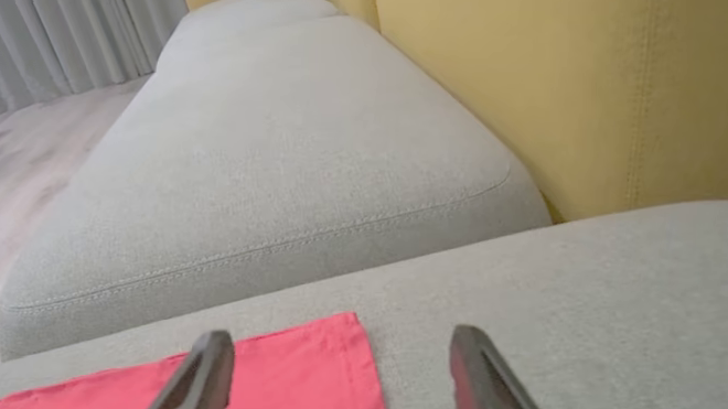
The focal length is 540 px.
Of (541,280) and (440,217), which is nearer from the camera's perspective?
(541,280)

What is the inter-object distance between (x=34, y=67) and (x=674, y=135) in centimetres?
373.6

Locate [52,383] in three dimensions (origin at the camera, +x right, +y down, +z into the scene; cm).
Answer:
(-18.2, 10.3, 29.4)

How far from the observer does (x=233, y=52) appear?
1172 mm

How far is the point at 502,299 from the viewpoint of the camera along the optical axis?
0.295 metres

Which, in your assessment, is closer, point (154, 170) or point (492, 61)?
point (154, 170)

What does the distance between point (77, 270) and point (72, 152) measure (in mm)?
1962

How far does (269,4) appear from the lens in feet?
6.041

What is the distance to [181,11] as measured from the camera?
335.3cm

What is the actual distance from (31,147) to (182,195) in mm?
2327

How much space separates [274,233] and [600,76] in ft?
0.993

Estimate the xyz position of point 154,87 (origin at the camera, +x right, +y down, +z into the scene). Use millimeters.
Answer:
(-412, -227, 1099)

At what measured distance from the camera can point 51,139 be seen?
2.484 meters

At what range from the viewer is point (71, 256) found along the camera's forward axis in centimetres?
50.5

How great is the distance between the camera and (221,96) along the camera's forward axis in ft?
2.783

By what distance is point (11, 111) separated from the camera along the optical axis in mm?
3402

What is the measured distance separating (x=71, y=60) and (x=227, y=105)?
10.129 feet

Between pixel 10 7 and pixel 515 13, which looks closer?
pixel 515 13

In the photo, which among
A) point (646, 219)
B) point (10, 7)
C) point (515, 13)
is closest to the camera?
point (646, 219)

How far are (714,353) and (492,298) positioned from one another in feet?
0.341

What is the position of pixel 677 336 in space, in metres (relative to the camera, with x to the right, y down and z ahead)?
(0.142, 0.060, 0.245)

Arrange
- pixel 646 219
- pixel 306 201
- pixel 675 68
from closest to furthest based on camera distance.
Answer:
pixel 646 219, pixel 675 68, pixel 306 201

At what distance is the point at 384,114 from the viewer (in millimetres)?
654
